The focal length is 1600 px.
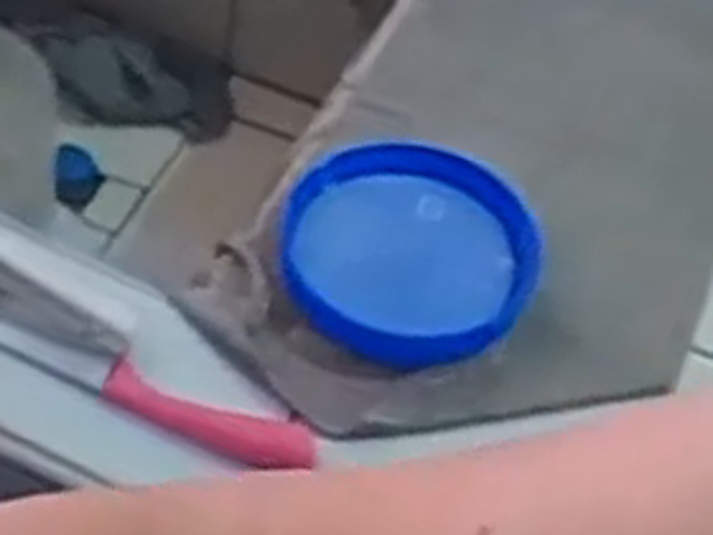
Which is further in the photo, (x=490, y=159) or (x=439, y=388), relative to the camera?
(x=490, y=159)

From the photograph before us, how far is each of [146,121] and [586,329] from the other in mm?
425

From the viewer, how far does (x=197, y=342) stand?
2.383 feet

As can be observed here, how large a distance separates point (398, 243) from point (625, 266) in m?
0.118

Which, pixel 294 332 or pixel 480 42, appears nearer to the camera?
pixel 294 332

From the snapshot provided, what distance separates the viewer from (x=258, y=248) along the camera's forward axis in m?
0.796

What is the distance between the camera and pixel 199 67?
1.121m

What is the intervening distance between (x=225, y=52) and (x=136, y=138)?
0.087m

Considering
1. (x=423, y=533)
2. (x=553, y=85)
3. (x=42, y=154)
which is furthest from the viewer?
(x=42, y=154)

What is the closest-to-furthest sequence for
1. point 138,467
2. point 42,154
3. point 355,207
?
point 138,467
point 355,207
point 42,154

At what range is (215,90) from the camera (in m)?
1.113

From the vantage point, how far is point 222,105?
3.596ft

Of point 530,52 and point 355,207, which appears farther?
point 530,52

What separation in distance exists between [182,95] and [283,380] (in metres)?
0.391

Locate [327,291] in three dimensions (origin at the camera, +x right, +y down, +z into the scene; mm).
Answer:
(-14, 11, 737)

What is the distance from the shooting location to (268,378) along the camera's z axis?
2.375 ft

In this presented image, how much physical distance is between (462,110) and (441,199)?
7.7cm

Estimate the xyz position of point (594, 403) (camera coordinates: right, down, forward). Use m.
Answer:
(0.106, 0.061, 0.732)

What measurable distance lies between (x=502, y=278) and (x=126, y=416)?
0.623 feet

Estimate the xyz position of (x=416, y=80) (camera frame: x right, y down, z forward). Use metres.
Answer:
(0.032, -0.099, 0.856)

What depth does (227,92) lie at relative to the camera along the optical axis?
1.100 metres

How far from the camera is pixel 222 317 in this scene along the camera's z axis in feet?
2.441

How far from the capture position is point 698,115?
2.919 feet
